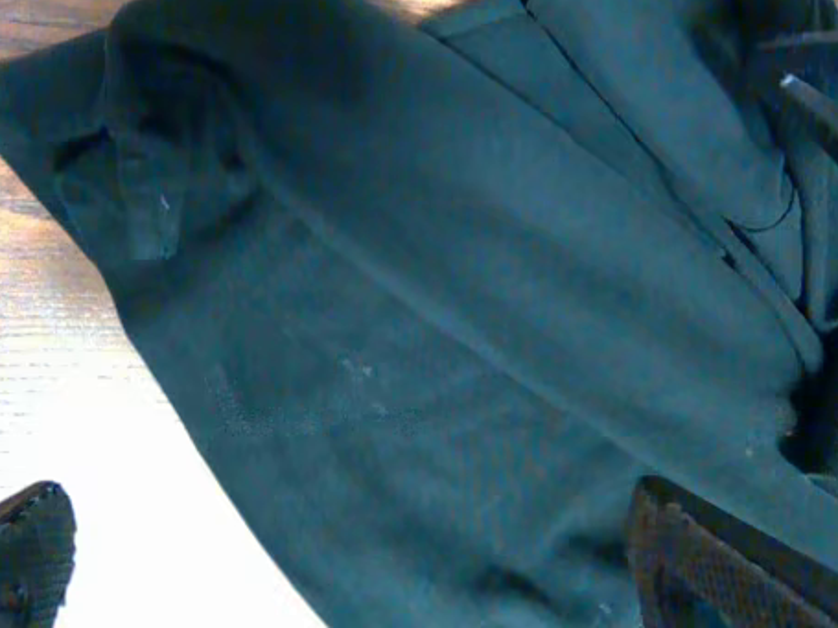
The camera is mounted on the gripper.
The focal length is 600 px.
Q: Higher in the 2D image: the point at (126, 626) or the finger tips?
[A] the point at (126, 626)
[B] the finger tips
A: B
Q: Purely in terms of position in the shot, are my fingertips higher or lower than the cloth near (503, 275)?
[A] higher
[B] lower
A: B
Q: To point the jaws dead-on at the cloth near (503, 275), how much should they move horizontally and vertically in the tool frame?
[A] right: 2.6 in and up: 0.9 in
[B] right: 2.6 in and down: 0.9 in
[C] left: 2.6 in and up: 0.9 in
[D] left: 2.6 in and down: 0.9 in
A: B
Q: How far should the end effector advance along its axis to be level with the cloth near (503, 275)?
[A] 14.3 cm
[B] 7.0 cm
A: A
